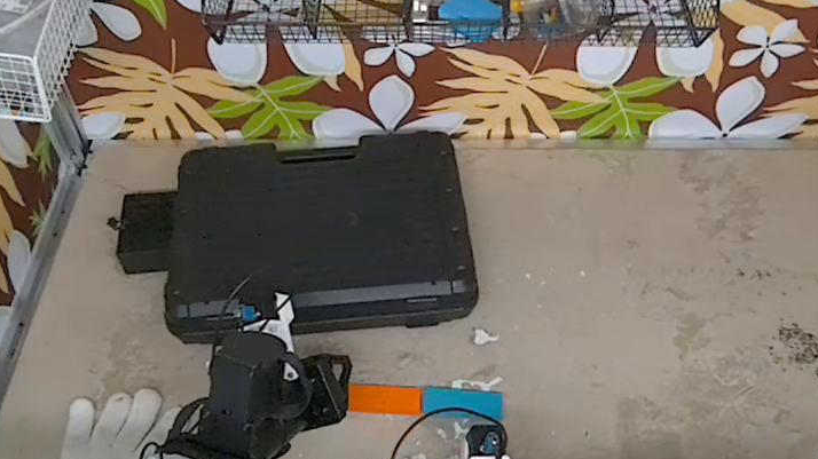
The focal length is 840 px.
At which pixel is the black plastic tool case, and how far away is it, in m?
(377, 231), 1.032 m
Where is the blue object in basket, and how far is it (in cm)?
(474, 17), 96.1 cm
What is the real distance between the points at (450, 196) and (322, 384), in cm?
35.4
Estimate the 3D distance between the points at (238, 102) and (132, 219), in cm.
24.8
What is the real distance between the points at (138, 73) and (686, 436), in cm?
86.4
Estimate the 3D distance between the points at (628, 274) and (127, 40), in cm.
73.6
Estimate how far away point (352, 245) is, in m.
1.031
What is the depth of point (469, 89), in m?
1.197
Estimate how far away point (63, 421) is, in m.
0.943
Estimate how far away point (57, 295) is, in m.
1.081
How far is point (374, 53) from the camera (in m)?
1.151
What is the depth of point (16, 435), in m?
0.953
